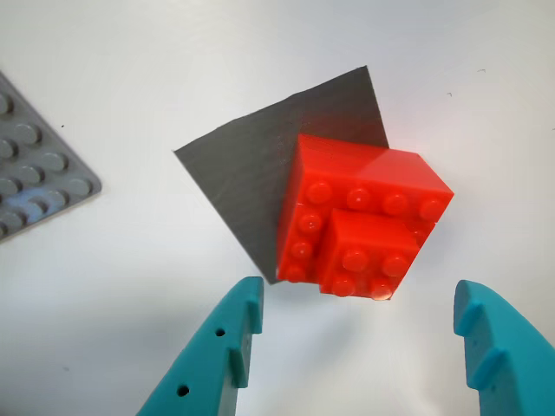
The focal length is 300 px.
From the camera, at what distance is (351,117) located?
6.3cm

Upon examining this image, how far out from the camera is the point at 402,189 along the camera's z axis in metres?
0.054

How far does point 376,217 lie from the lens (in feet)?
0.192

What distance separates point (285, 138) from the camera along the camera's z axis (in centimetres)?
6.5

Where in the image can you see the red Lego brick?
[359,226]

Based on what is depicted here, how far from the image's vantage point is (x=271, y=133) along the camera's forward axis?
0.213 feet

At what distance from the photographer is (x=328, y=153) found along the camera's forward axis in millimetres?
59

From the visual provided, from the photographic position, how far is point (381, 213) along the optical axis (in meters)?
0.059
